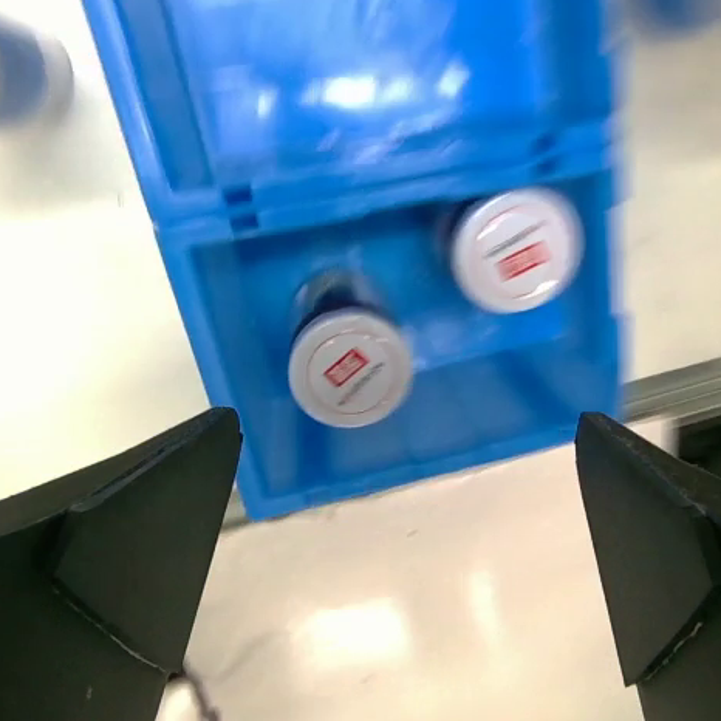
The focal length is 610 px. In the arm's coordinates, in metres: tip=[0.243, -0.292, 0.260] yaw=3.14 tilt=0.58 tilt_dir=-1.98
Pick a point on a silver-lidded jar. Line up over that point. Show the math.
Silver-lidded jar: at (348, 367)
Spot straight below the gripper: (320, 249)
Offset right in the picture ≈ 0.003 m
Offset up in the picture ≈ -0.042 m
Picture right, in the arm's axes = (cos(yaw), sin(yaw)) = (cos(3.14), sin(3.14)) = (-1.000, 0.002)
Picture up, in the arm's axes = (-sin(yaw), cos(yaw)) = (-0.002, -1.000)
Move = offset right · picture right + offset up · picture up = 0.003 · (-1.000, 0.002) + (-0.042) · (-0.002, -1.000) = (-0.003, 0.042) m
New position = tip + move = (0.243, -0.292) + (-0.003, 0.042) = (0.240, -0.250) m
Length of the move = √((-0.003)² + 0.042²) = 0.042 m
Lined up before moving (within 0.02 m)? 0.042 ≥ 0.02, so no
